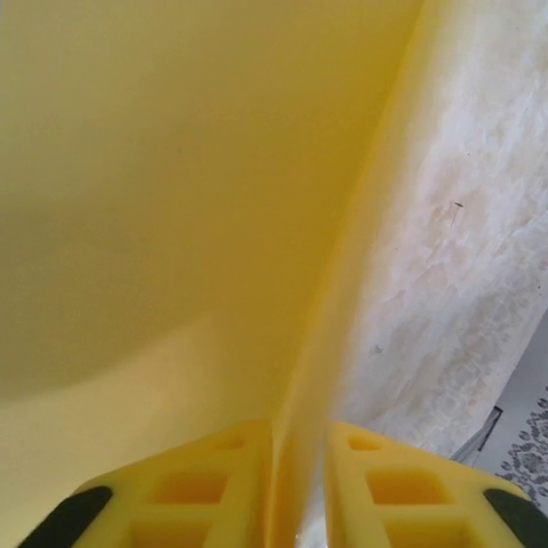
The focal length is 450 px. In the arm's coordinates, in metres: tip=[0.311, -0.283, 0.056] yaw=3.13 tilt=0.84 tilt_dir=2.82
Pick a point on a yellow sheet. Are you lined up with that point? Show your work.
Yellow sheet: at (177, 145)
Spot straight below the gripper: (186, 344)
Offset right in the picture ≈ 0.007 m
Offset up in the picture ≈ 0.050 m
Picture right, in the arm's axes = (cos(yaw), sin(yaw)) = (cos(3.13), sin(3.13)) = (-1.000, 0.012)
Picture up, in the arm's axes = (-sin(yaw), cos(yaw)) = (-0.012, -1.000)
Move = offset right × picture right + offset up × picture up = 0.007 × (-1.000, 0.012) + 0.050 × (-0.012, -1.000) = (-0.008, -0.050) m
Goal = tip + move = (0.311, -0.283) + (-0.008, -0.050) = (0.303, -0.333) m
Distance to move = √((-0.008)² + (-0.050)²) = 0.051 m
Lined up (within 0.02 m)? 0.051 ≥ 0.02, so no
